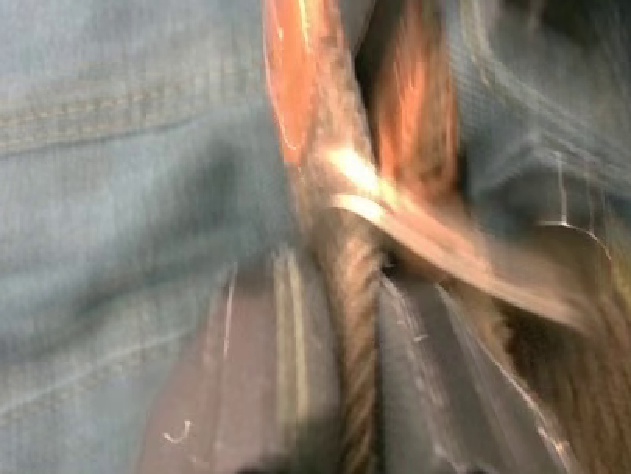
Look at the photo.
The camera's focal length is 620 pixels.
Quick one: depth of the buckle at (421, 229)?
3.4 inches

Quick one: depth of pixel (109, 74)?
6.2 inches

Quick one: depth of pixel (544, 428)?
2.6 inches

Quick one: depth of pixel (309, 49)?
3.6 inches

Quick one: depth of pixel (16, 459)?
4.9 inches

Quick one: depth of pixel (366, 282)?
3.1 inches

